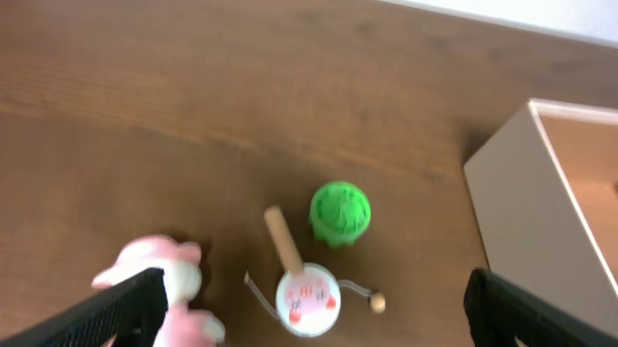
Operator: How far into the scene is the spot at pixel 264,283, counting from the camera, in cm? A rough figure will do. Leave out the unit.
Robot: 25
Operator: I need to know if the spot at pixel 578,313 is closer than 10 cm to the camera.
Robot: no
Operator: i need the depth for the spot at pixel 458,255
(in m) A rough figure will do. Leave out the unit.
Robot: 0.28
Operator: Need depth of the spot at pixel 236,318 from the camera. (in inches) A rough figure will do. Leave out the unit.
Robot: 9
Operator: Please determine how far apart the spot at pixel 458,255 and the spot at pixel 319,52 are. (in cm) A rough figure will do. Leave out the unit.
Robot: 29
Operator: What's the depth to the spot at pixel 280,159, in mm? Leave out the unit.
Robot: 312
